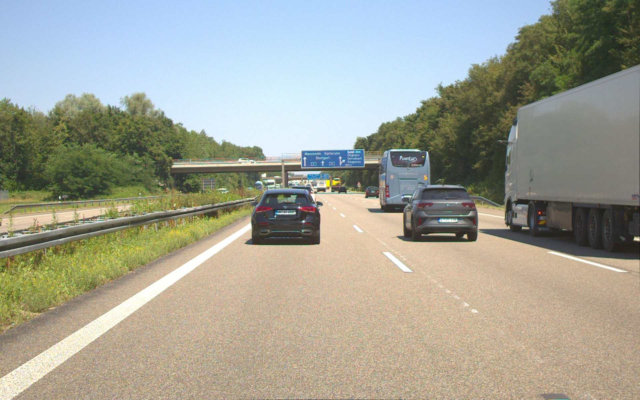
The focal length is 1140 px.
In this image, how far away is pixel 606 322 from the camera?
12764 mm

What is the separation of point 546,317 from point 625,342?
6.89 feet

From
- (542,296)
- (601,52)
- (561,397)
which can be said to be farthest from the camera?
(601,52)

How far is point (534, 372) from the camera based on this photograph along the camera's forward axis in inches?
370

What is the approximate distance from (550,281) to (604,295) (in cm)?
248

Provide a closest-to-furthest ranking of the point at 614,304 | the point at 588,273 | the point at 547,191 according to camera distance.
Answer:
the point at 614,304
the point at 588,273
the point at 547,191

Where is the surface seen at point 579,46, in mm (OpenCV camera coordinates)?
(18194, -10317, 79424)

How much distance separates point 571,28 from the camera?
7900 cm

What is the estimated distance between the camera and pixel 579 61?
251 feet

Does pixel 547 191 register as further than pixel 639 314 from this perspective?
Yes

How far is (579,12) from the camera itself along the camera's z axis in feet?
259

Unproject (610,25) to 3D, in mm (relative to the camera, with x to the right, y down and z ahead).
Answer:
(16783, -9708, 65595)

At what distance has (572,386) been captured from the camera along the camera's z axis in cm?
874

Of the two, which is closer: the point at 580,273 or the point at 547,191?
the point at 580,273

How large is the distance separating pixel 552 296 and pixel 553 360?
19.7 feet

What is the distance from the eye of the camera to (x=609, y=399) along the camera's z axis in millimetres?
8155

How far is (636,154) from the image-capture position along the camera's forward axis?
949 inches

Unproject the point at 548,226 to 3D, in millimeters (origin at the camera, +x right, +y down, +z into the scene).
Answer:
(6734, 893, 33405)

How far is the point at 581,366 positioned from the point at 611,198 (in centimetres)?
1698

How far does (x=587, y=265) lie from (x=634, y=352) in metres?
11.5

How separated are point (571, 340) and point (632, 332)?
1.03 m

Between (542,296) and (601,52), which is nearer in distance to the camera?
(542,296)

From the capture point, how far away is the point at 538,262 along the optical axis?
2262 cm
